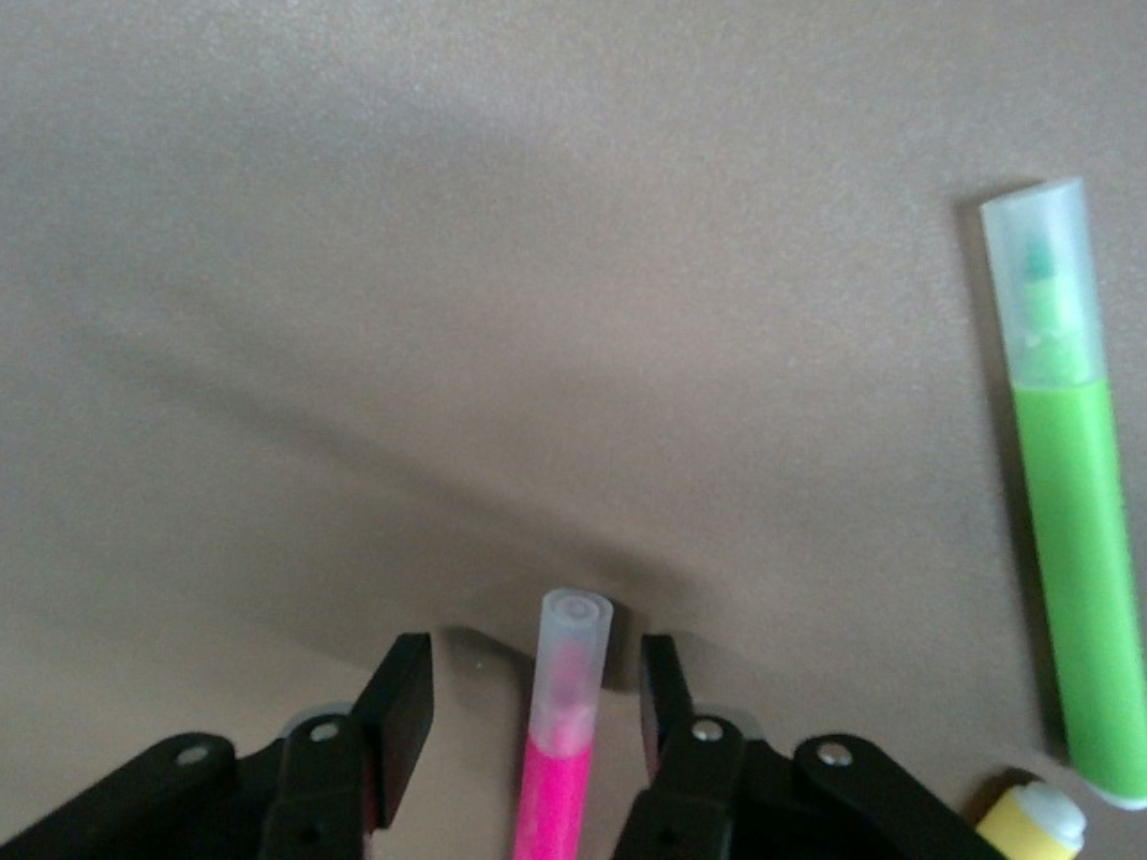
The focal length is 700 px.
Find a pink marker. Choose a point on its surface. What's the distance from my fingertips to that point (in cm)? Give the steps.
Where the fingertips would meet: pixel (535, 700), depth ≈ 16.4 cm
Pink marker: pixel (576, 617), depth ≈ 14.6 cm
Forward = object depth − fingertip depth = 14.6 − 16.4 = -1.8 cm
Right of the fingertips ≈ 1.0 cm
Down from the fingertips ≈ -2.4 cm
Distance = √(forward² + right² + down²) = √((-1.8)² + 1.0² + (-2.4)²) = 3.2 cm
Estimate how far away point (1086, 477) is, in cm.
12.8
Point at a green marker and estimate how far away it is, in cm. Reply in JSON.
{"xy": [1036, 224], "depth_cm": 11.9}
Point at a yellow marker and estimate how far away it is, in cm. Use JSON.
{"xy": [1033, 823], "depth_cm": 15.2}
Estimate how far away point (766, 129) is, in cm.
12.6
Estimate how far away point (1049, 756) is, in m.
0.156
